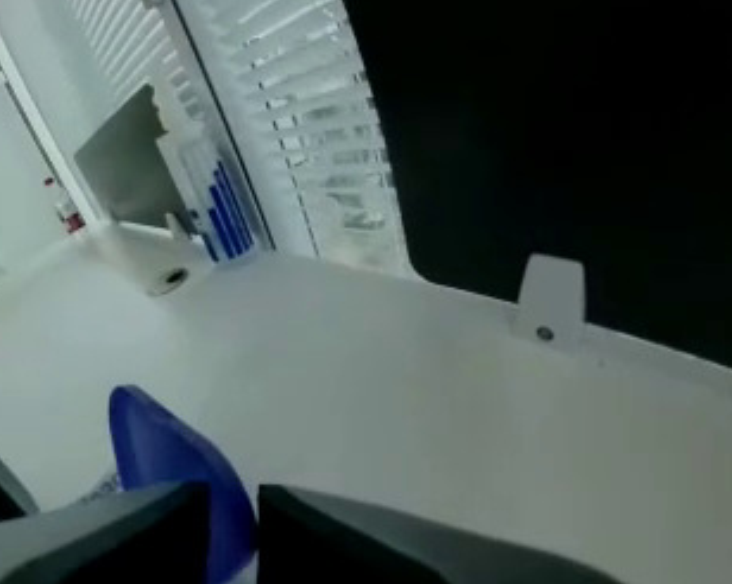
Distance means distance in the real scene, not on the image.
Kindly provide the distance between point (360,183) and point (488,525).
I get 26.5 cm.
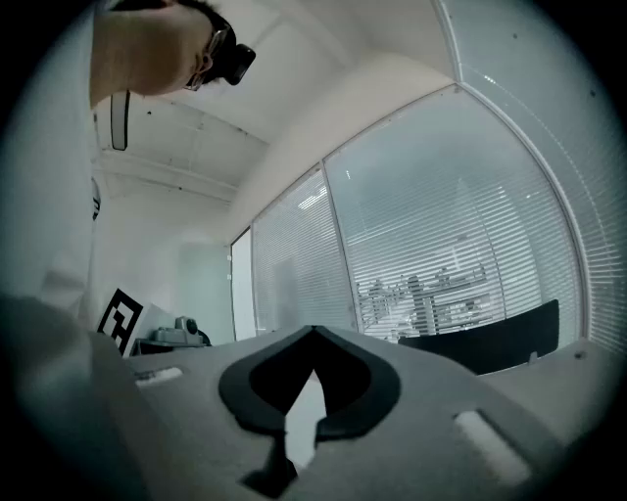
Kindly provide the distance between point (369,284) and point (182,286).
I get 264.1 cm.
